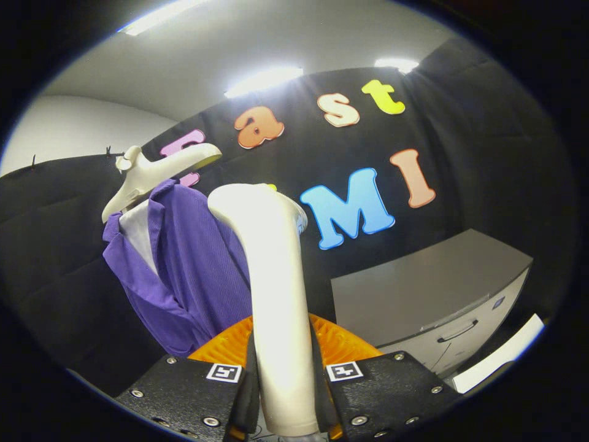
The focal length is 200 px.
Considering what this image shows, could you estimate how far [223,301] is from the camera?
31.1 cm

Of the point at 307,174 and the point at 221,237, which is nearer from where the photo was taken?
the point at 221,237

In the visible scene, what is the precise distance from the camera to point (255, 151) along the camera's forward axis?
0.86 m

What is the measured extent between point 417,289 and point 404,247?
50.9 cm

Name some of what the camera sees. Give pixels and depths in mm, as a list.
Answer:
- purple ribbed cardigan (191, 271): 296 mm
- white plastic garment steamer (277, 276): 114 mm

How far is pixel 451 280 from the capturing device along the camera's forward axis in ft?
1.15

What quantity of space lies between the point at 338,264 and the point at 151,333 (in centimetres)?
78.3

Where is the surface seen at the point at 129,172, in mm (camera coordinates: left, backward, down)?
(365, -324, -132)

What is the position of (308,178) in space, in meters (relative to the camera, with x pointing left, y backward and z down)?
(-0.061, -0.851, -0.212)

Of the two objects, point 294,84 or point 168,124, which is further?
point 168,124

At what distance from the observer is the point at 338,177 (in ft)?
2.75

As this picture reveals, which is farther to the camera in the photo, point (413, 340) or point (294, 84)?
point (294, 84)

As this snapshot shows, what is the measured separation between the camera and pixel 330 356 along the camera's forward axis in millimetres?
78

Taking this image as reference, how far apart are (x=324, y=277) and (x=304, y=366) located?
0.84 meters

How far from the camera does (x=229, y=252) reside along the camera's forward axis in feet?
1.04

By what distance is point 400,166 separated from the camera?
31.64 inches

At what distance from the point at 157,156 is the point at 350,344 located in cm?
116.5

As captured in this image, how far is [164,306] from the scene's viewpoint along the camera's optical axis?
27.9 centimetres
